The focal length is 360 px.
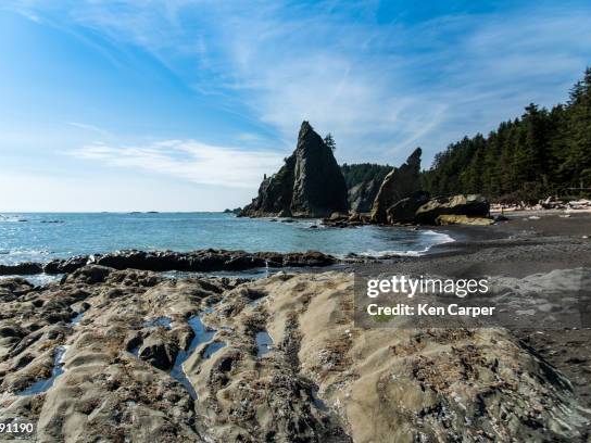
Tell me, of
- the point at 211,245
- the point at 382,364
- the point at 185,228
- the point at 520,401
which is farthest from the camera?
the point at 185,228

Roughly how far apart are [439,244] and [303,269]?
46.3 ft

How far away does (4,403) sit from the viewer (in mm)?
5664

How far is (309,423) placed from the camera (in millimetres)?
5222

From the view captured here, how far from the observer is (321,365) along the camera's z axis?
6606 millimetres

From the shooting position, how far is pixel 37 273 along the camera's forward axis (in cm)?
2521

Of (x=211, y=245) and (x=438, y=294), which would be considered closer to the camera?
(x=438, y=294)

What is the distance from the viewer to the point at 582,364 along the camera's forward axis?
256 inches

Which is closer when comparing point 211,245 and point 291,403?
point 291,403

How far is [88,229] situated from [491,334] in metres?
82.8

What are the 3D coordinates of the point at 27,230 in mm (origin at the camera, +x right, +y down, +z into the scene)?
(-56104, 1960, 74757)

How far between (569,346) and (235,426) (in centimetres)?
681

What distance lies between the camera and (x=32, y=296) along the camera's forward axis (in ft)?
47.9

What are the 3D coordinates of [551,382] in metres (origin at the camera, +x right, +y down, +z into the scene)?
(3.95, 2.49, 5.54)

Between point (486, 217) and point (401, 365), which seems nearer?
point (401, 365)

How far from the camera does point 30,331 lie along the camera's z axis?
32.0ft

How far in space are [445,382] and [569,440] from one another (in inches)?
60.0

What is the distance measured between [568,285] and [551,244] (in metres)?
13.1

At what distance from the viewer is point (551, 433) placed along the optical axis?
4.69 meters

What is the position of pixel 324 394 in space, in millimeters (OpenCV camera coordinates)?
(476, 2876, 5934)

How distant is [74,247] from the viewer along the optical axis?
40.8 m

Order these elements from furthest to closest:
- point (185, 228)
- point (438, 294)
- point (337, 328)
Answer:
point (185, 228) > point (438, 294) > point (337, 328)

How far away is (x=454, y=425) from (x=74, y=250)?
135 feet
